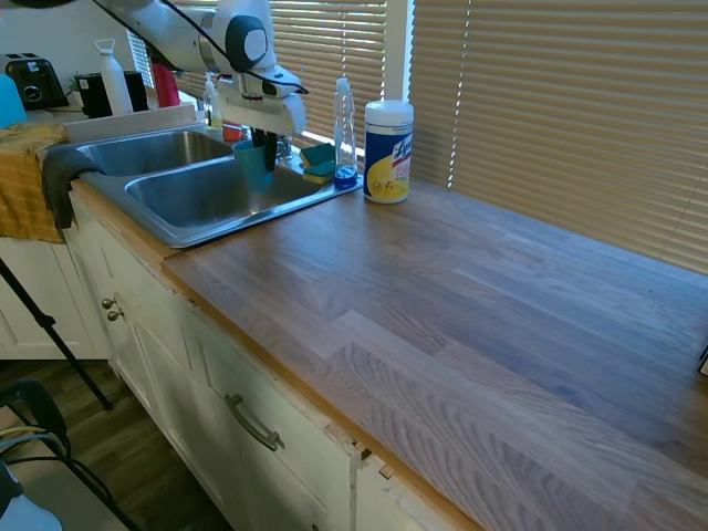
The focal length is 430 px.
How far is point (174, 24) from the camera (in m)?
0.680
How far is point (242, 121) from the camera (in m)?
0.889
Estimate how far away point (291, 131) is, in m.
0.834
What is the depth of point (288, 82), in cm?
78.9
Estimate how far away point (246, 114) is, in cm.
87.3
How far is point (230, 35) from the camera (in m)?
0.663
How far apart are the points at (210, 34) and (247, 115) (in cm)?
21.3
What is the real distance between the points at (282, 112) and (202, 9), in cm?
20.7
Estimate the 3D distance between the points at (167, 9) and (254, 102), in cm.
21.0
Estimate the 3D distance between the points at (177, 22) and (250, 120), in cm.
22.5
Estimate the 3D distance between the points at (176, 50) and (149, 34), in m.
0.045
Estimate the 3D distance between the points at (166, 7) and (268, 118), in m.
0.241
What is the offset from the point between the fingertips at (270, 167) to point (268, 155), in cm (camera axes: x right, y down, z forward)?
0.2, -1.8, -3.4
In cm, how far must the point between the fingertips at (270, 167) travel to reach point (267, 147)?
5.5
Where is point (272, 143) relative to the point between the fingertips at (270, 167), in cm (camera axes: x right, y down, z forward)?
1.4, -3.9, -4.9
